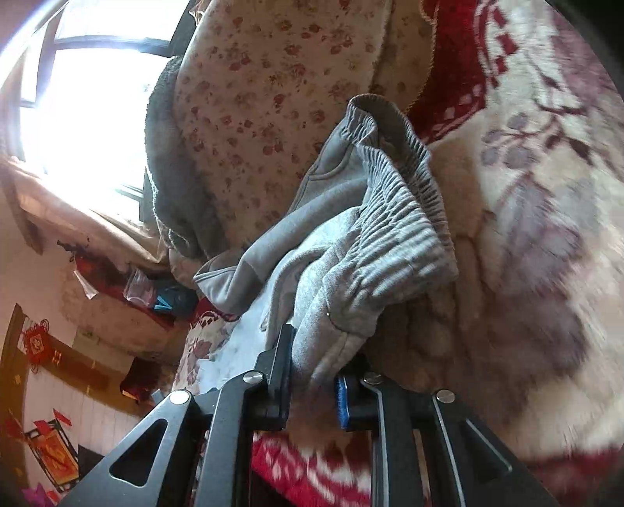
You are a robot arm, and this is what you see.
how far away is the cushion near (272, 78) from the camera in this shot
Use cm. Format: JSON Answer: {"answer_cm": 36.8}
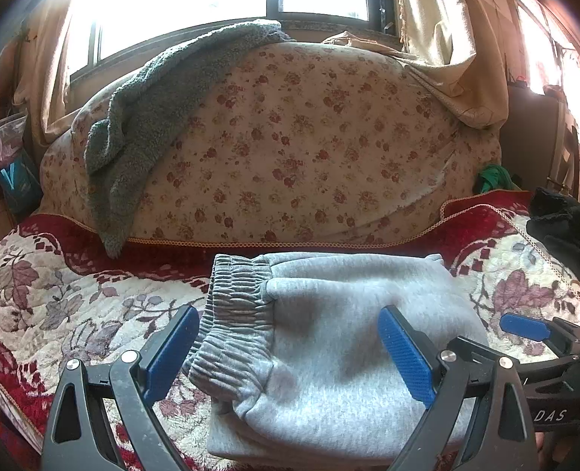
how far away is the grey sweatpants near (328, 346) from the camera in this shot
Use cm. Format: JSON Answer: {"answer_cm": 14.9}
